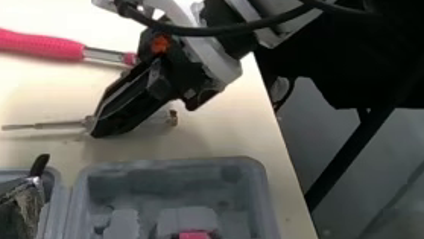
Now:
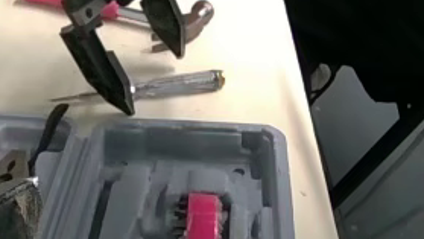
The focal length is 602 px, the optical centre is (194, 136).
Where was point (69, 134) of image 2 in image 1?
[53, 184]
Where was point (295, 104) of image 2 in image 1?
[267, 130]
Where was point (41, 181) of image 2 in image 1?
hidden
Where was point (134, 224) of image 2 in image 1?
out of view
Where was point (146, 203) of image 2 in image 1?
out of view
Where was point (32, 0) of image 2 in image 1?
out of view
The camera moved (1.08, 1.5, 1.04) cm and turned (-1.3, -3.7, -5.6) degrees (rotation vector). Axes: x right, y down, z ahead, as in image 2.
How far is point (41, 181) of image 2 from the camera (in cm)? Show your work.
Same point in image 1: hidden, so can't triangulate
Depth ~ 32.7 cm
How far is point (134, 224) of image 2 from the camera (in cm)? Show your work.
Same point in image 1: out of view, so can't triangulate
Depth ~ 30.8 cm
